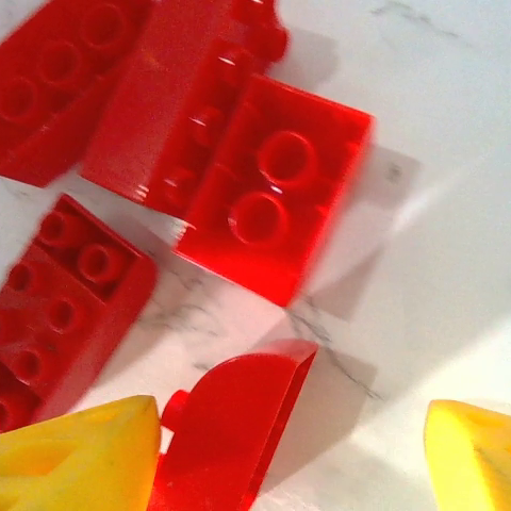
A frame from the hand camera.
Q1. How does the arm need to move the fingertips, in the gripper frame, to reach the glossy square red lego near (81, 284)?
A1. Left by 0.05 metres, then up by 0.02 metres, then forward by 0.02 metres

